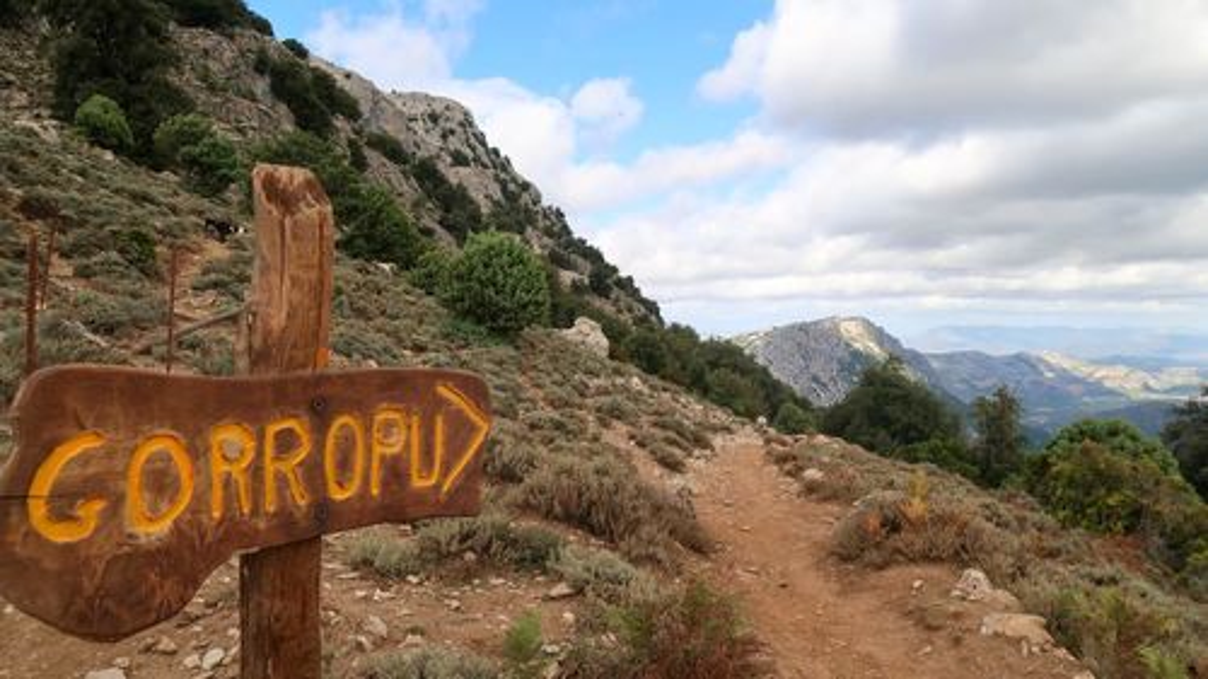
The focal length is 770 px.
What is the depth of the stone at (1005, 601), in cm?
679.3
